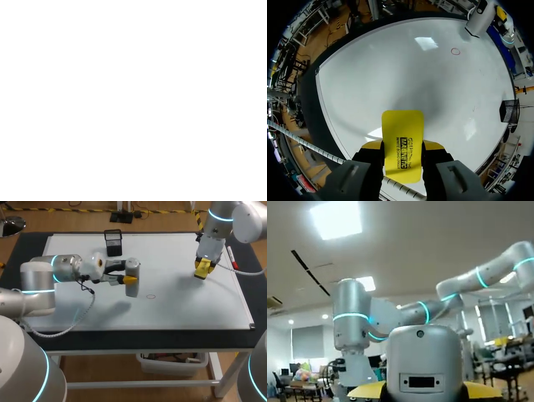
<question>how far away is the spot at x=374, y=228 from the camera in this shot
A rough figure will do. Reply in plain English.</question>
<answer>From where the picture was taken, the spot at x=374, y=228 is about 2.0m away.</answer>
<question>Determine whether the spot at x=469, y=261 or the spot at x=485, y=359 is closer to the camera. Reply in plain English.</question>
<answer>Out of the spot at x=469, y=261 and the spot at x=485, y=359, closest to the camera is the spot at x=485, y=359.</answer>
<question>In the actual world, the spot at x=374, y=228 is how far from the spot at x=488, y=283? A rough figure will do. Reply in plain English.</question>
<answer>The estimated distance from the spot at x=488, y=283 to the spot at x=374, y=228 is 1.9m.</answer>
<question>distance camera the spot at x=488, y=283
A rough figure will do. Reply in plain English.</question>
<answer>From the lens, the spot at x=488, y=283 is about 0.6m away.</answer>
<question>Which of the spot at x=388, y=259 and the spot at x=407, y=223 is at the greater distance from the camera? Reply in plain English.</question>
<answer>When the spot at x=388, y=259 and the spot at x=407, y=223 are compared by camera distance, the farther is the spot at x=388, y=259.</answer>
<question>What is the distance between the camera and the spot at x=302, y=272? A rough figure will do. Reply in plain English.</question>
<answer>In camera coordinates, the spot at x=302, y=272 has a depth of 2.5m.</answer>
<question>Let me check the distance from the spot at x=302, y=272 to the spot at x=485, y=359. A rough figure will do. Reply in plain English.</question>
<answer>Taking depth into account, the spot at x=302, y=272 and the spot at x=485, y=359 are 3.5m apart.</answer>
